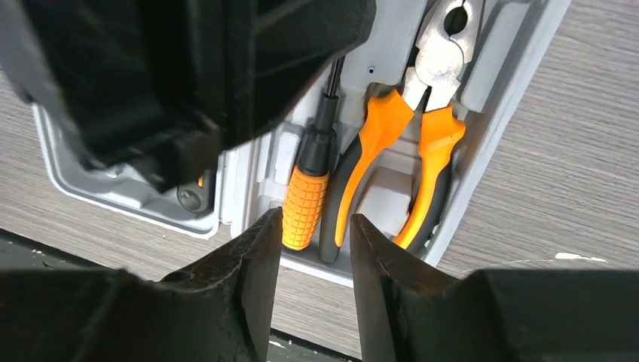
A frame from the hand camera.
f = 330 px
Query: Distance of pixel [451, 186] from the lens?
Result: That's 16.2 cm.
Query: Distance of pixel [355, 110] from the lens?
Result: That's 16.3 cm.
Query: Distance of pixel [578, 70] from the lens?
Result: That's 14.7 cm.
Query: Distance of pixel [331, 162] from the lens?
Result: That's 17.4 cm.
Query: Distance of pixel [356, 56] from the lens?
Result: That's 14.8 cm.
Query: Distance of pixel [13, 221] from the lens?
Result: That's 28.0 cm.
